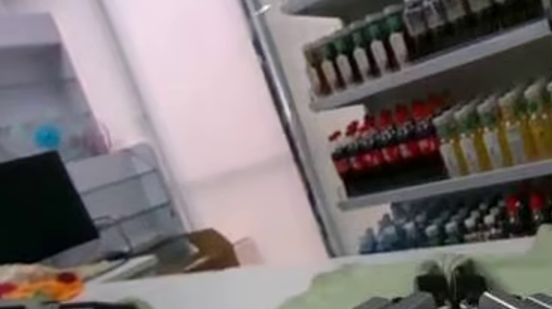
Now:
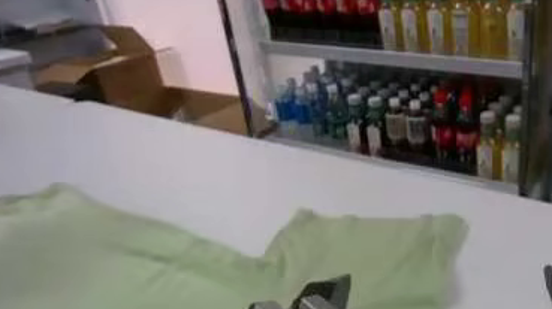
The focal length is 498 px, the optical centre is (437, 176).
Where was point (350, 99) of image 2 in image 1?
[428, 231]
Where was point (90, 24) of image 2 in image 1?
[175, 236]
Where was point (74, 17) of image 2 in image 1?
[162, 233]
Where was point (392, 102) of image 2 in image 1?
[467, 223]
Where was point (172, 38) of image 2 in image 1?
[247, 228]
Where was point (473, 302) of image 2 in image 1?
out of view
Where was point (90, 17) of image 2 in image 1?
[175, 229]
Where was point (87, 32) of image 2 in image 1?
[173, 243]
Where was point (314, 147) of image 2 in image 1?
hidden
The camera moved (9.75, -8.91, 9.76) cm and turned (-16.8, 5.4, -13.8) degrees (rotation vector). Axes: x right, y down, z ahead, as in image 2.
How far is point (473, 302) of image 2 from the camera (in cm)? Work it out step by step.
Same point in image 1: out of view, so can't triangulate
Depth by eye ≈ 39.1 cm
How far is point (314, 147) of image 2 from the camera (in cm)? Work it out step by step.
Same point in image 1: hidden, so can't triangulate
Depth by eye ≈ 161.5 cm
